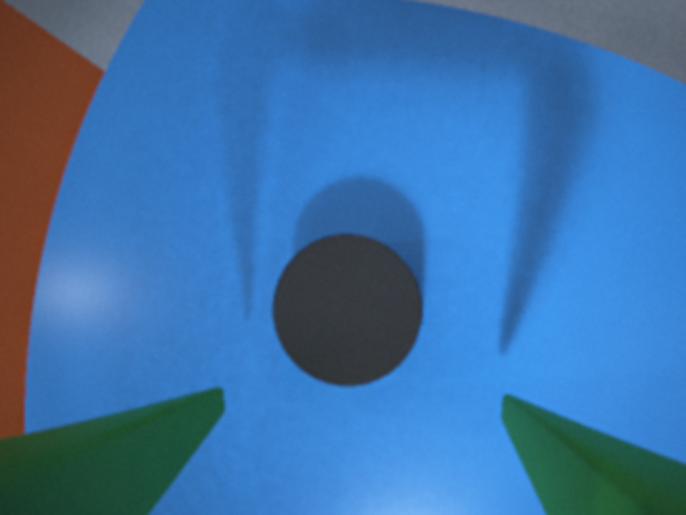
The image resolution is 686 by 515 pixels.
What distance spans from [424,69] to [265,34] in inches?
3.39

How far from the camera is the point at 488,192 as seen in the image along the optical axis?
14.9 cm

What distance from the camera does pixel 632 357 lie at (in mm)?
128

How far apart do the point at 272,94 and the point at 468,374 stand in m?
0.152

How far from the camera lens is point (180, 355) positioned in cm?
17.2

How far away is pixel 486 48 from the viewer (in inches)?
6.09

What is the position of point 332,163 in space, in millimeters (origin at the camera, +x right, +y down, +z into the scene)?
(-5, -40, 164)

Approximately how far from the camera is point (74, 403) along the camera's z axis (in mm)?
187

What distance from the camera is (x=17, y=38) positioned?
0.873ft

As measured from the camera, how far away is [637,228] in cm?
13.2

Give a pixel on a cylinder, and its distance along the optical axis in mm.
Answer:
(347, 309), 132 mm

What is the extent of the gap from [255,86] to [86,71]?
36.4 cm

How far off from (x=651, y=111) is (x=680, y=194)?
0.042 metres

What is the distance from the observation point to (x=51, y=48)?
1.025ft

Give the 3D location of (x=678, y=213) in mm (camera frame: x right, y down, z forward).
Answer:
(147, -20, 128)
